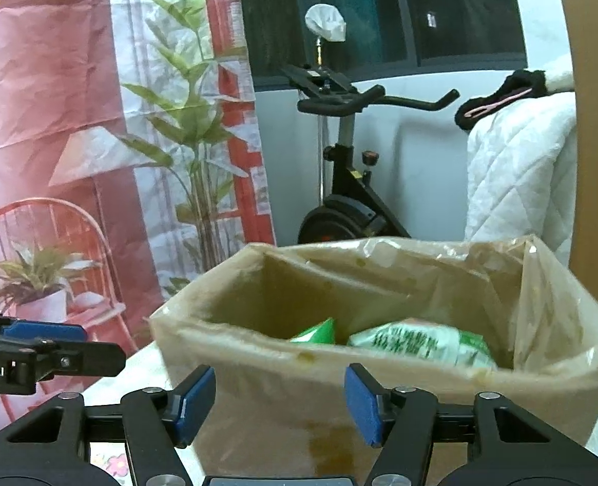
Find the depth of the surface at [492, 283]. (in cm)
about 33.7 centimetres
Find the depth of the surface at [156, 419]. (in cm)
about 7.4 centimetres
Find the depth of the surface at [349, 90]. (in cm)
about 123.8 centimetres
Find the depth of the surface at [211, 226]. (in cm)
about 108.7 centimetres
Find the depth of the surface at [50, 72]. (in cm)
about 73.3 centimetres
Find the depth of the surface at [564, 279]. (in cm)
about 23.5 centimetres
